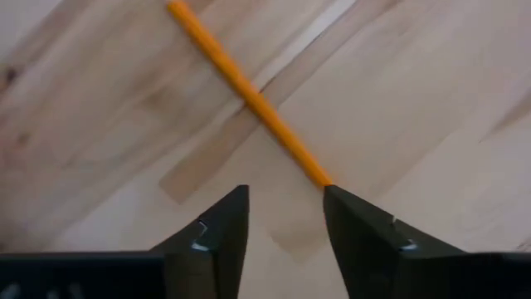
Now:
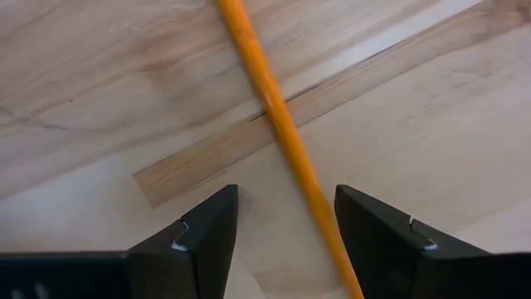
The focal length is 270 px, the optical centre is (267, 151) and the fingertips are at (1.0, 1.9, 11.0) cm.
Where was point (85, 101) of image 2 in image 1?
[106, 139]
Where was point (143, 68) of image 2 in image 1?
[142, 101]
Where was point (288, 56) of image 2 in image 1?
[252, 58]
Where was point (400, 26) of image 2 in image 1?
[327, 11]
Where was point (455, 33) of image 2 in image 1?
[368, 8]
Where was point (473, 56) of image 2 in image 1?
[389, 20]
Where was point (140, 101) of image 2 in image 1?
[147, 127]
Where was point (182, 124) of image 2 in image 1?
[184, 134]
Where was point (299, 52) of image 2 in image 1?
[259, 52]
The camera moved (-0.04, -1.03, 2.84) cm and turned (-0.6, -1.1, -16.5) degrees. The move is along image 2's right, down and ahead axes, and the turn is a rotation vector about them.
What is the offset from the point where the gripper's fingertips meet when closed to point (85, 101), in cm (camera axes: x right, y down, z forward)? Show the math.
Same point in image 1: (106, 139)
Lens distortion: small
With the camera's turn undone = (106, 139) rotated by (0.6, 1.1, 16.5) degrees = (123, 92)
Parallax in x = 123 - 85 = 38 px
Pixels from centre = 123 - 267 = -144 px
Depth = (focal length × move right - pixels from centre × move ahead) / parallax = (270 × (-0.04) - (-144) × 2.84) / 38 = (-10.8 - (-408.96)) / 38 = 398.16 / 38 = 10.5 cm
Right of the camera = (x - centre x) × depth / focal length = (85 - 267) × 10.5 / 270 = -7.1 cm
Down from the camera = (y - centre y) × depth / focal length = (101 - 151) × 10.5 / 270 = -1.9 cm
From the fingertips = (right, down, depth) - fingertips = (-7.1, -1.9, 10.5) - (1.0, 1.9, 11.0) = (-8.1, -3.8, -0.5) cm
Between the fingers? no
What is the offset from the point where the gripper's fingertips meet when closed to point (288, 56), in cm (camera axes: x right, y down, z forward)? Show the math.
Same point in image 1: (252, 58)
Lens distortion: small
With the camera's turn undone = (252, 58) rotated by (0.6, 1.1, 16.5) degrees = (285, 55)
Parallax in x = 285 - 288 = -3 px, too small to triangulate
Depth ≈ 10.3 cm
Right of the camera = (x - centre x) × depth / focal length = (288 - 267) × 10.3 / 270 = 0.8 cm
Down from the camera = (y - centre y) × depth / focal length = (56 - 151) × 10.3 / 270 = -3.6 cm
From the fingertips = (right, down, depth) - fingertips = (0.8, -3.6, 10.3) - (1.0, 1.9, 11.0) = (-0.2, -5.5, -0.7) cm
Between the fingers? no
